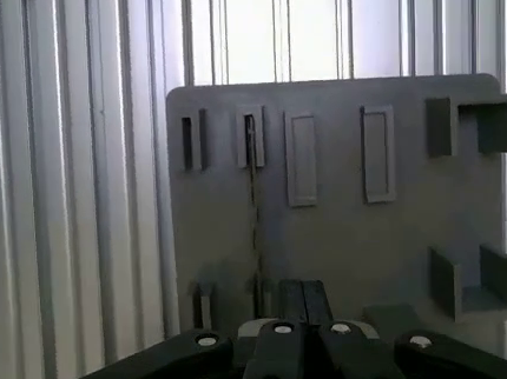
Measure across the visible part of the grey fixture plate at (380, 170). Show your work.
Physical size ≈ 20.6 cm
Edge pixels: (173, 215), (501, 212)
Apparent size = √((501 − 173)² + (215 − 212)²) = 328 px
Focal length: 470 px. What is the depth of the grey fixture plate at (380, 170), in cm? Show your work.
Distance = focal length × physical size ÷ apparent size = 470 × 20.6 ÷ 328 = 29.5 cm
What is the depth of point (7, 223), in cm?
29.7
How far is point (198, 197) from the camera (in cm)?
28.8
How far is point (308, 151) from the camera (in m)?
0.280
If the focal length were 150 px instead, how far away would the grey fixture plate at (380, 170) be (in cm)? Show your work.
Distance = focal length × physical size ÷ apparent size = 150 × 20.6 ÷ 328 = 9.4 cm
